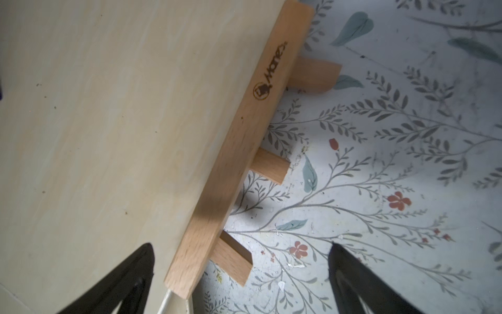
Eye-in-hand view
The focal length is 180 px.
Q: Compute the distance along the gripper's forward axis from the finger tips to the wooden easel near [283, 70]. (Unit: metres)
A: 0.051
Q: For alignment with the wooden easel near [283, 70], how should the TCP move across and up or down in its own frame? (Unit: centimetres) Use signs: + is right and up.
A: (+2.3, +8.3)
